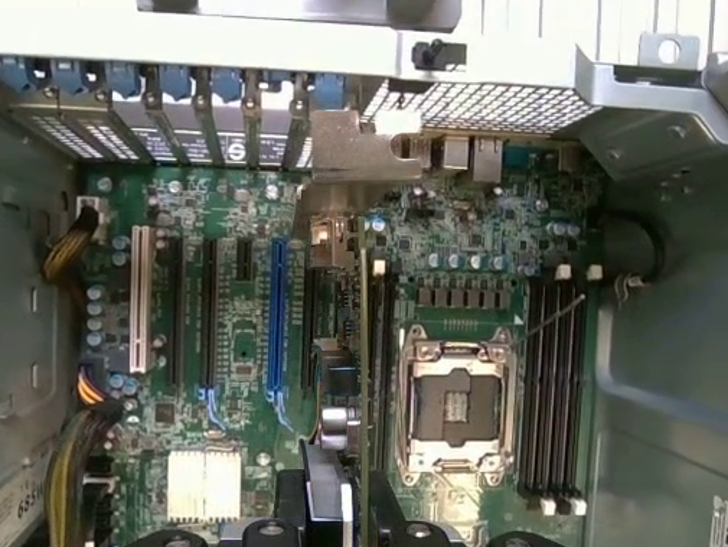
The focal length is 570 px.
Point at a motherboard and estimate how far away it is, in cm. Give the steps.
Location: (222, 322)
Endpoints: (80, 352), (592, 344)
Apparent size = √((592 - 80)² + (352 - 344)²) = 512 px
True size ≈ 32.1 cm
Distance from the camera = focal length × true size / apparent size = 570 × 32.1 / 512 = 35.7 cm
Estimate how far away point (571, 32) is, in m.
0.369
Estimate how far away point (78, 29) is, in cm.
18.9
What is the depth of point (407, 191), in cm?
34.7
